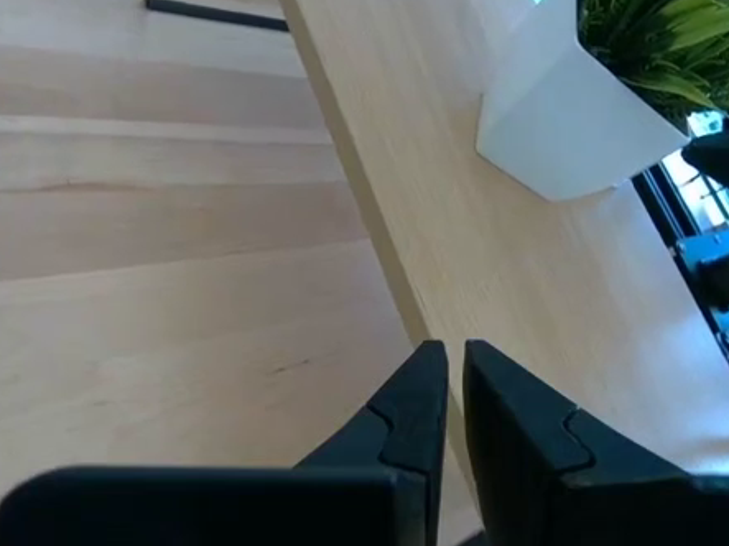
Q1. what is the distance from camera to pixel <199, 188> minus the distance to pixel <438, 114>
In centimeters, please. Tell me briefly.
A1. My estimate is 9.1 cm.

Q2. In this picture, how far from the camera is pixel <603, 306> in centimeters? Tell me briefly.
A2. Depth: 24.3 cm.

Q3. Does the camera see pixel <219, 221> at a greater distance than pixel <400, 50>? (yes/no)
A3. Yes.

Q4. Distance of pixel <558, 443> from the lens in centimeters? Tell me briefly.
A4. I'd say 6.3 cm.

